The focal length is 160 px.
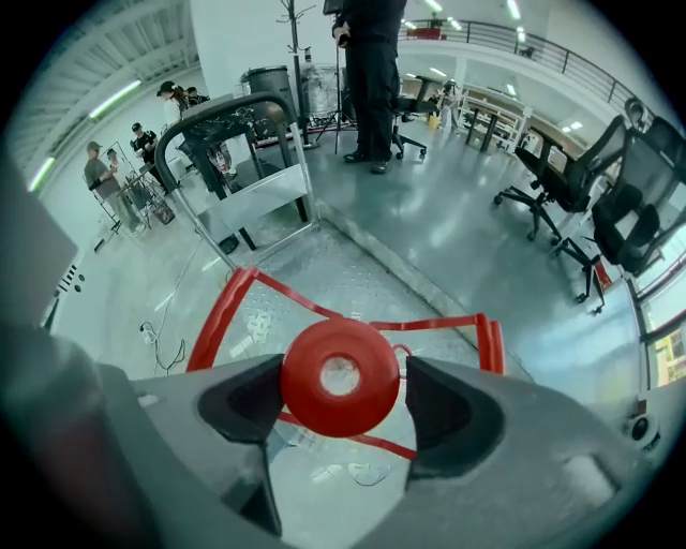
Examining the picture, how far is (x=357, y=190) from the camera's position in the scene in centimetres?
90.8

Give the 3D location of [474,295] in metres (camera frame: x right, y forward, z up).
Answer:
(0.491, 0.525, -0.078)

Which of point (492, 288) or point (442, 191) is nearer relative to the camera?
point (492, 288)

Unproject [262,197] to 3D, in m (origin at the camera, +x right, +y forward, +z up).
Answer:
(-0.337, 0.570, 0.310)

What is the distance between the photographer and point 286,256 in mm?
779

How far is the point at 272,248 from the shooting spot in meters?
0.787

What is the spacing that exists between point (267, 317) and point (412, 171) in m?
1.371

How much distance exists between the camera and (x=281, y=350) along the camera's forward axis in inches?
21.49

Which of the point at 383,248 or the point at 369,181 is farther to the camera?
the point at 369,181

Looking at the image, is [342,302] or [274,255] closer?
[342,302]

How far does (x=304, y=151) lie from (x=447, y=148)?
1799 mm

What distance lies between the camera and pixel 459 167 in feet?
3.988

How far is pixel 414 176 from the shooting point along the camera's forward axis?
1.030 metres

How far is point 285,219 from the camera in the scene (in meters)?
1.216

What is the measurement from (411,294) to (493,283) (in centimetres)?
37.0

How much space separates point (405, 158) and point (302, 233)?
3.992 ft

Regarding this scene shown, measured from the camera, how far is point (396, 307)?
623 millimetres

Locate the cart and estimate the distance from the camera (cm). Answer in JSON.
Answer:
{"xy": [353, 262], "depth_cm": 74.8}

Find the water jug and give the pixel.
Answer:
(327, 468)
